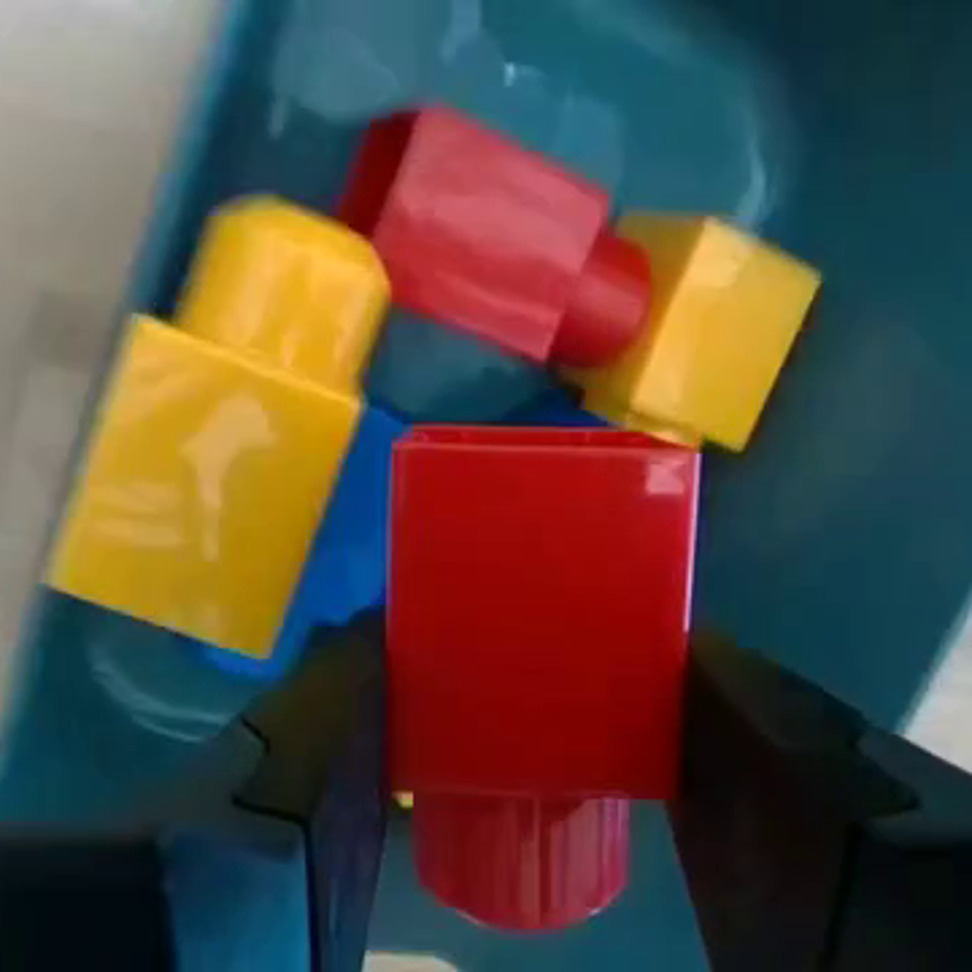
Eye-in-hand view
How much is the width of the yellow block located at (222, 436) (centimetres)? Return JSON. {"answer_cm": 3.1}
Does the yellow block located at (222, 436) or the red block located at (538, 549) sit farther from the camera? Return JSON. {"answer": "yellow block"}
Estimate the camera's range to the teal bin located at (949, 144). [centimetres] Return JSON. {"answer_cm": 16.0}
